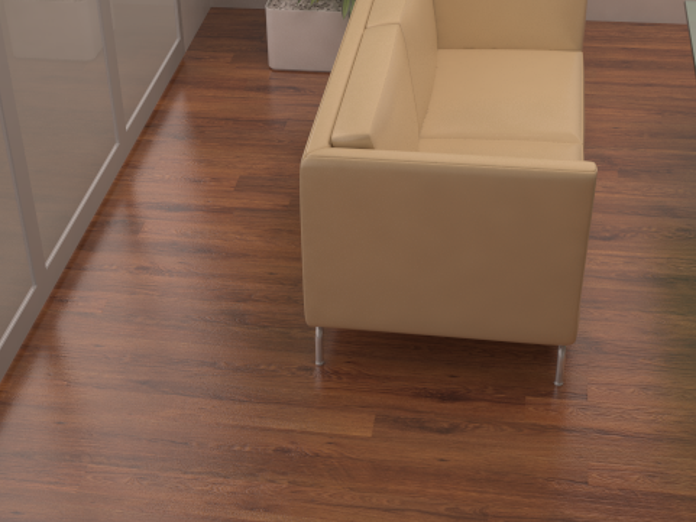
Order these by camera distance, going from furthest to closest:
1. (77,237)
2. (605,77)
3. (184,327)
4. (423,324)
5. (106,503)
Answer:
(605,77) > (77,237) > (184,327) > (423,324) > (106,503)

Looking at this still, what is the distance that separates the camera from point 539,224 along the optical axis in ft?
12.5

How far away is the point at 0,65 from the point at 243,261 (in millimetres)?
1209

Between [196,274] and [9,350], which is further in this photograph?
[196,274]

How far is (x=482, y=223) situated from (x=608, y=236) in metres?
1.18

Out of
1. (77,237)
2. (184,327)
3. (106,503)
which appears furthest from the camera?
(77,237)

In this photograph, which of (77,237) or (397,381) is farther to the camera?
(77,237)

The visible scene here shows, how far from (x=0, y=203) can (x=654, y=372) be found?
86.2 inches

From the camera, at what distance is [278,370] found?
4228mm

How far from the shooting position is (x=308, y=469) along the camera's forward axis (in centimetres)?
384

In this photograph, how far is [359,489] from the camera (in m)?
3.77

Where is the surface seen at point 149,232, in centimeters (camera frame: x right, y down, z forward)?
(-77, -11, 493)

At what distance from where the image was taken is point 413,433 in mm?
3971

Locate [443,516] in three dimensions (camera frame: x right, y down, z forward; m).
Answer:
(0.27, 0.74, 3.68)

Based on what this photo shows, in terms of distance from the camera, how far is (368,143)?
12.6 feet

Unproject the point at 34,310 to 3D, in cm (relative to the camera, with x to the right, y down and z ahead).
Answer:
(-110, 17, 442)

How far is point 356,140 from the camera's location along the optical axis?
384 centimetres

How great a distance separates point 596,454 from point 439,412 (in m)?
0.50

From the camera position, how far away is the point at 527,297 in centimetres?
396

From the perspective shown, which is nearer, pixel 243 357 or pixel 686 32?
pixel 243 357

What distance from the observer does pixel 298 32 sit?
5.94 m

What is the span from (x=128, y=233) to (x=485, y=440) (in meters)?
1.74

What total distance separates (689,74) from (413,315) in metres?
2.53
